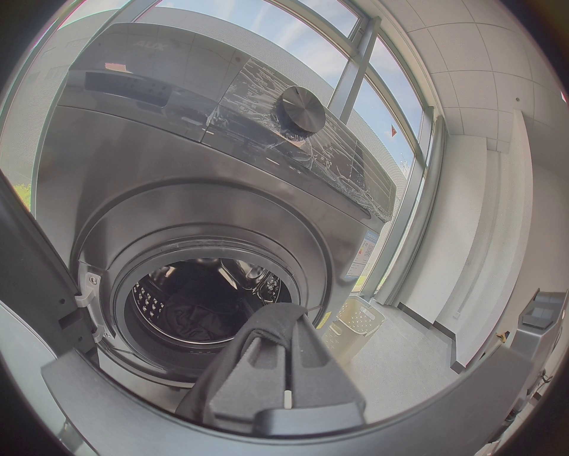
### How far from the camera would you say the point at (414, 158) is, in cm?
About 155.2 centimetres.

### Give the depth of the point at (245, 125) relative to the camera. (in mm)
About 132 millimetres.

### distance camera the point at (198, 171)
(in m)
About 0.134 metres.

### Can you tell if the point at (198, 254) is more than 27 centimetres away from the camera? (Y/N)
N.

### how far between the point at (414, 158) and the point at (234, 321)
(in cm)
About 250.8 centimetres.

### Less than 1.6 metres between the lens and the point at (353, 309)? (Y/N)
Y.

